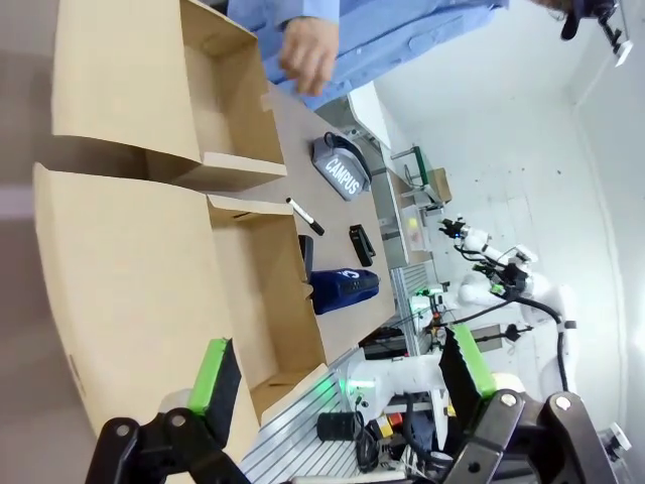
Question: Depth reading at the spot at (x=621, y=362)?
A: 1.85 m
B: 1.30 m
C: 2.64 m
D: 0.91 m
Answer: C: 2.64 m

Question: What's the distance from my viewpoint to the spot at (x=23, y=259)?
A: 0.36 m
B: 0.15 m
C: 0.56 m
D: 0.23 m
Answer: D: 0.23 m

Question: Let me know the depth of the spot at (x=547, y=189).
A: 5.20 m
B: 3.05 m
Answer: B: 3.05 m

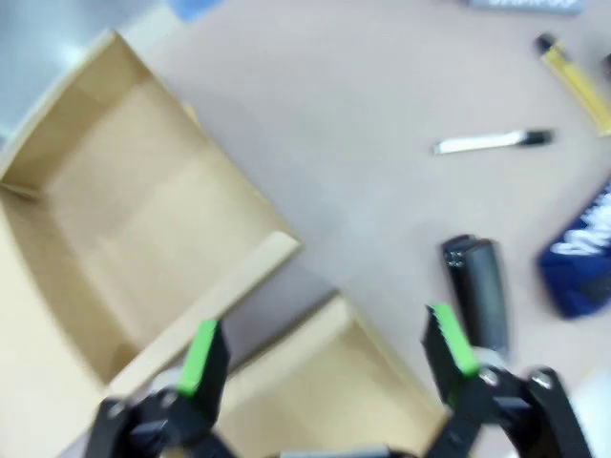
Question: Depth reading at the spot at (x=337, y=366)?
A: 0.29 m
B: 0.48 m
Answer: A: 0.29 m

Question: What's the distance from my viewpoint to the spot at (x=322, y=364)?
A: 0.17 m
B: 0.29 m
Answer: B: 0.29 m

Question: Let me know the depth of the spot at (x=155, y=43).
A: 0.58 m
B: 0.33 m
Answer: B: 0.33 m

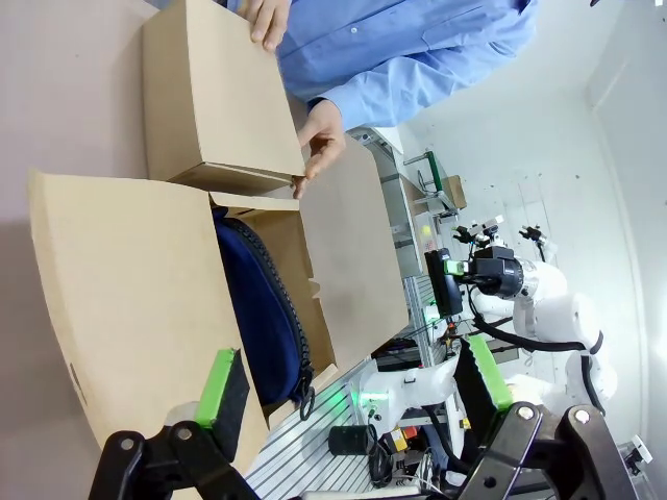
Question: Depth reading at the spot at (x=403, y=307)?
A: 2.43 m
B: 1.17 m
C: 5.02 m
Answer: B: 1.17 m

Question: What's the distance from my viewpoint to the spot at (x=595, y=272)?
A: 5.66 m
B: 2.92 m
C: 1.51 m
D: 10.96 m
Answer: B: 2.92 m

Question: Let me know the depth of the spot at (x=127, y=335).
A: 0.37 m
B: 0.67 m
C: 0.11 m
D: 0.21 m
Answer: D: 0.21 m

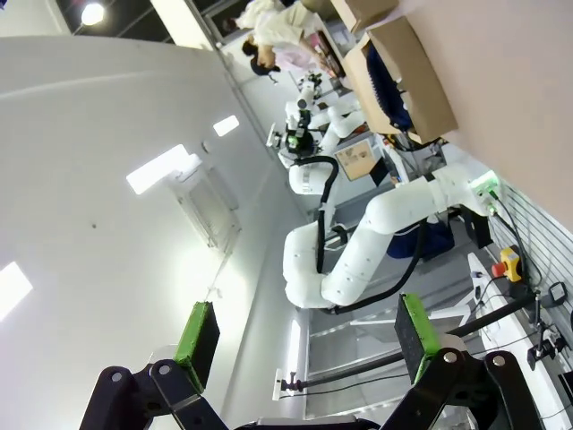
Question: Depth reading at the spot at (x=41, y=266)?
A: 2.63 m
B: 1.37 m
Answer: B: 1.37 m

Question: What's the distance from my viewpoint to the spot at (x=528, y=409)?
A: 0.03 m
B: 0.06 m
Answer: B: 0.06 m

Question: Let me know the depth of the spot at (x=76, y=191).
A: 0.92 m
B: 1.79 m
Answer: B: 1.79 m

